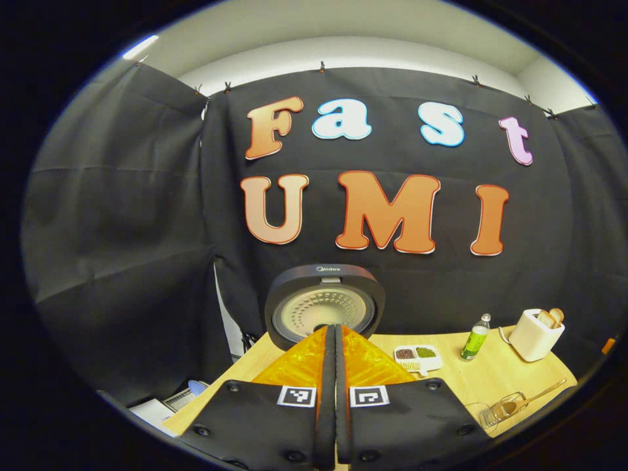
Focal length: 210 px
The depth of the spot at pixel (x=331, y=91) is 73.8 cm.
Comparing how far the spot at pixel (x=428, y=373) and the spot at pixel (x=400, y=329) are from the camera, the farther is the spot at pixel (x=400, y=329).
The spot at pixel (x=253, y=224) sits 90.3 cm from the camera.
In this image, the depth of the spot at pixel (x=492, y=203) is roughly 58.4 cm.
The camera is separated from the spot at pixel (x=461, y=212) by 63.3 cm.
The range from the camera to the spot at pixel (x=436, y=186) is 65.1 cm.
